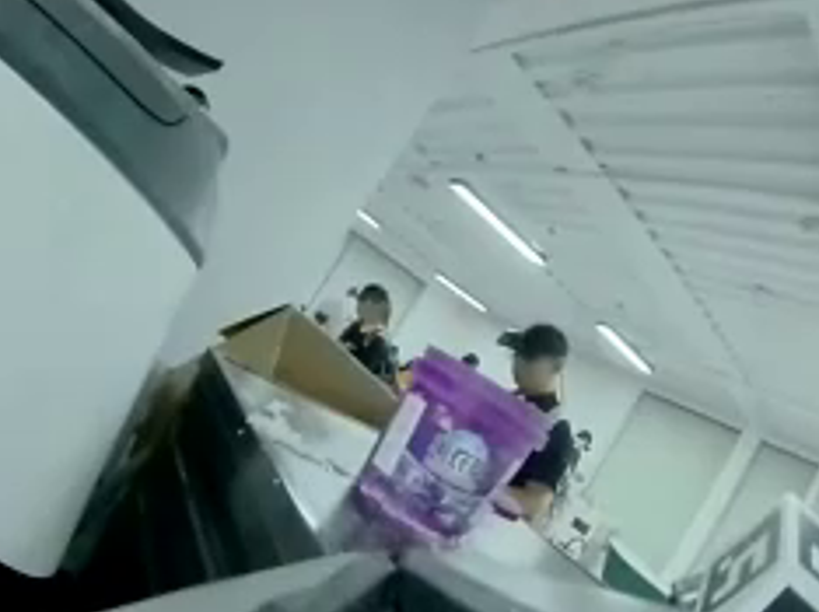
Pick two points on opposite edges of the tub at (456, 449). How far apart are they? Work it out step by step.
True span ≈ 11.9 cm
Edges: (393, 427), (493, 492)
Span in pixels = sqrt((493 - 393)^2 + (492 - 427)^2) = 119 px
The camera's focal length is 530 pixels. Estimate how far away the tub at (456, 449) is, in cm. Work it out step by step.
Distance = focal length * true span / span in pixels = 530 * 11.9 / 119 = 53.0 cm
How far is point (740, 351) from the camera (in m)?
4.05
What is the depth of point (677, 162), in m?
2.58
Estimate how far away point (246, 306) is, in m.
1.72
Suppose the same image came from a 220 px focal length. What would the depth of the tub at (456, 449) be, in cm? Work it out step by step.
Distance = focal length * true span / span in pixels = 220 * 11.9 / 119 = 22.0 cm
